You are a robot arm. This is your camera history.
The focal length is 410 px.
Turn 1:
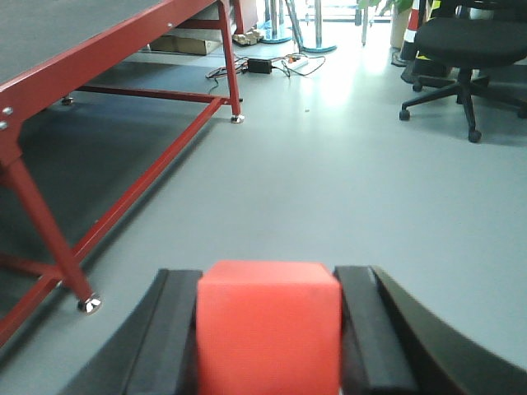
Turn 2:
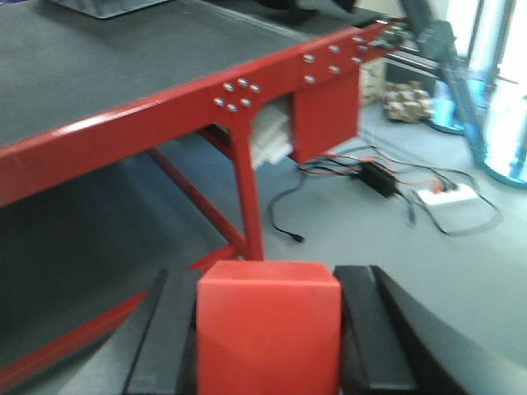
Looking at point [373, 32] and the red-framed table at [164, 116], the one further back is point [373, 32].
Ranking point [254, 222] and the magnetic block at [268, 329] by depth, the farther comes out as point [254, 222].
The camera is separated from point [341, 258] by 4.7 feet.
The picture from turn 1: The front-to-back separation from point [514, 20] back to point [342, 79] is 2.1 feet.
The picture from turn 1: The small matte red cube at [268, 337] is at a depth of 0.3 feet.
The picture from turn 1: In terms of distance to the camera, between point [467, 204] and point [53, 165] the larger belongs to point [53, 165].
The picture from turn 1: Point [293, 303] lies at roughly 0.3 feet from the camera.
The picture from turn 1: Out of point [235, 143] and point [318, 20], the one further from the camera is point [318, 20].
